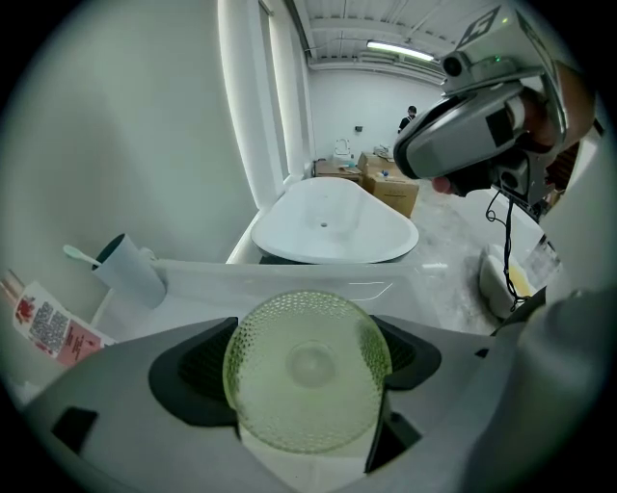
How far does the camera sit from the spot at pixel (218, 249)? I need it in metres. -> Approximately 0.662 metres.
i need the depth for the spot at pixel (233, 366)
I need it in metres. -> It's about 0.071 metres away.
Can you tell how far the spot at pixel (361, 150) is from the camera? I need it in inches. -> About 127.1 inches.
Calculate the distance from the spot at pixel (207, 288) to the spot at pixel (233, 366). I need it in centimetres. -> Around 19.4 centimetres, point to point.
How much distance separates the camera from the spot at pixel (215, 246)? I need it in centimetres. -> Looks like 63.8 centimetres.
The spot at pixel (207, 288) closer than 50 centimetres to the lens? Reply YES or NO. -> YES
